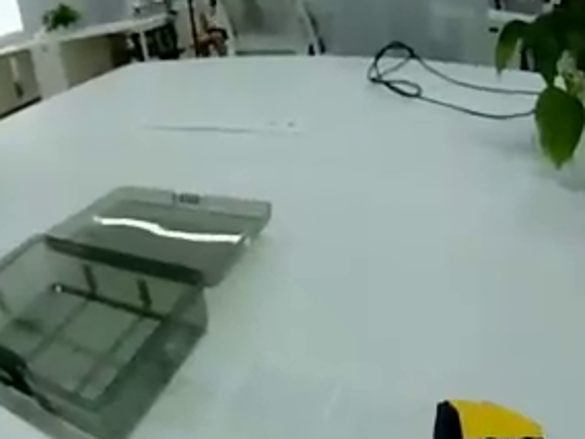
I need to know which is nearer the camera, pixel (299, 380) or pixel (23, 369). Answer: It looks like pixel (23, 369) is nearer.
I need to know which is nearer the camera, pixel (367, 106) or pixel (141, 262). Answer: It looks like pixel (141, 262) is nearer.
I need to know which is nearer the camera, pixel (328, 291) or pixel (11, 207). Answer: It looks like pixel (328, 291) is nearer.
